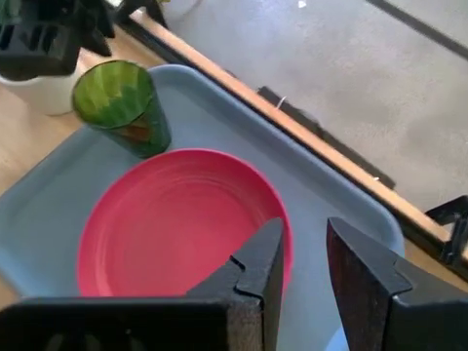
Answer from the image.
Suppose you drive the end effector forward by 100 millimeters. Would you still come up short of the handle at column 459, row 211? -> yes
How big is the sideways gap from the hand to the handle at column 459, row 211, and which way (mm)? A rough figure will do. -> right by 227
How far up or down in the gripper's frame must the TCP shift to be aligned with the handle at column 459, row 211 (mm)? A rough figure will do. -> down by 131
